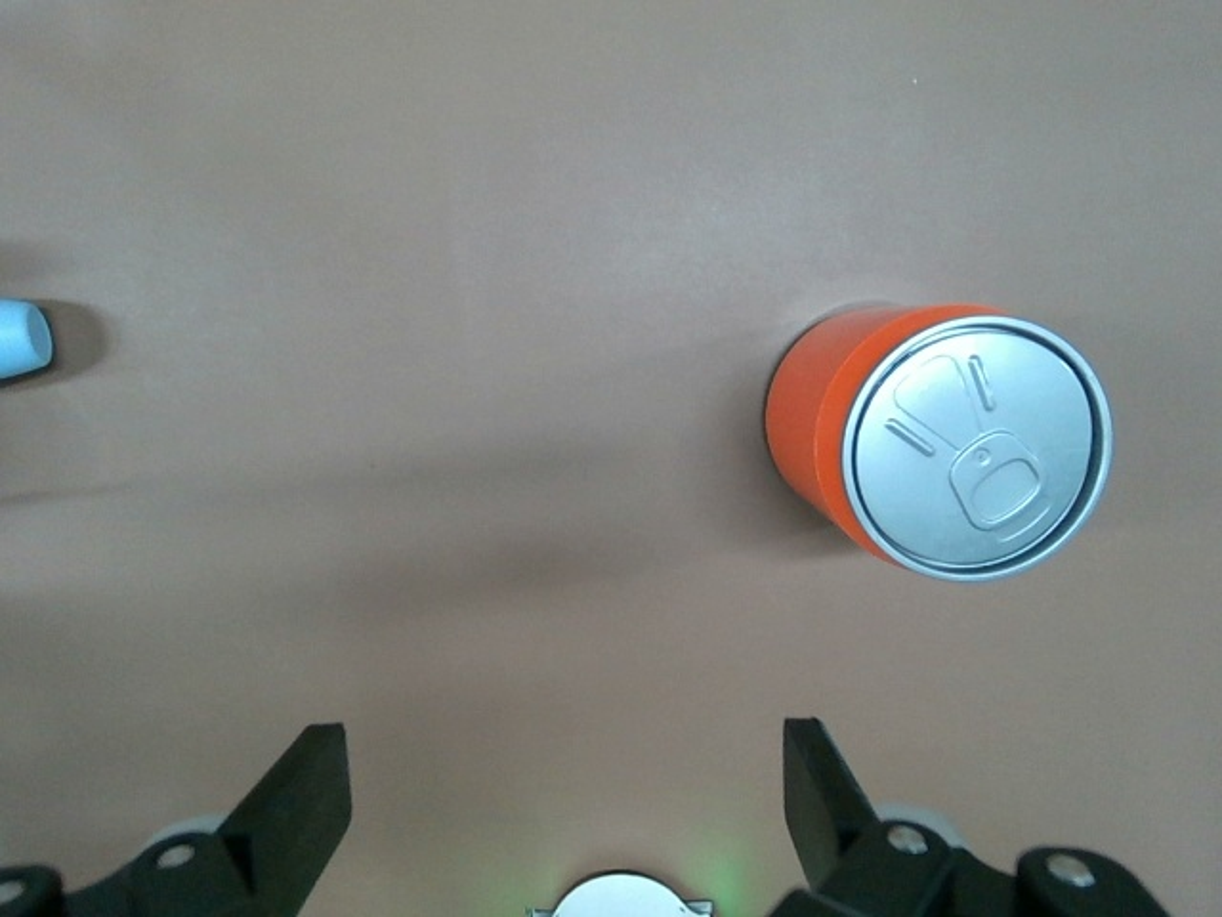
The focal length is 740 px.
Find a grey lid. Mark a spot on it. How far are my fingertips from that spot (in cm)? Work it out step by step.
Where the fingertips would meet: at (567, 730), depth ≈ 16.4 cm
Grey lid: at (978, 438), depth ≈ 44.9 cm
Ahead = object depth - fingertip depth = 44.9 - 16.4 = 28.5 cm
Right of the fingertips ≈ 23.2 cm
Down from the fingertips ≈ -7.4 cm
Distance = sqrt(ahead^2 + right^2 + down^2) = sqrt(28.5^2 + 23.2^2 + (-7.4)^2) = 37.5 cm
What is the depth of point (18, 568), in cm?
68.1
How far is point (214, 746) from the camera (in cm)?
71.4
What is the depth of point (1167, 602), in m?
0.669
